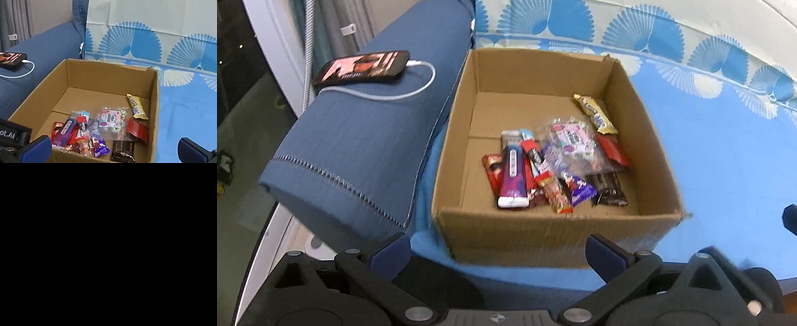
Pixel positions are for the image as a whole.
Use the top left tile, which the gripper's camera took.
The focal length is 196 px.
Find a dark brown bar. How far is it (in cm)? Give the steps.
Pixel: (123, 151)
Opposite edges: (112, 150), (134, 152)
Apparent span = sqrt((134 - 112)**2 + (152 - 150)**2) = 22 px
Actual span ~ 4.5 cm
Depth = focal length * actual span / apparent span = 196 * 4.5 / 22 = 40.1 cm
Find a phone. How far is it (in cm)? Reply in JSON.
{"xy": [1, 58], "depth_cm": 48.6}
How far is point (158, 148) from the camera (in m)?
0.464
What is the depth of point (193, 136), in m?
0.490
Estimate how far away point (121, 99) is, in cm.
59.1
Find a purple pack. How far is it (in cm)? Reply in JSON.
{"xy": [65, 130], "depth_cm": 43.4}
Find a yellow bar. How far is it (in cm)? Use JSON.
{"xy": [137, 110], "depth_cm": 50.9}
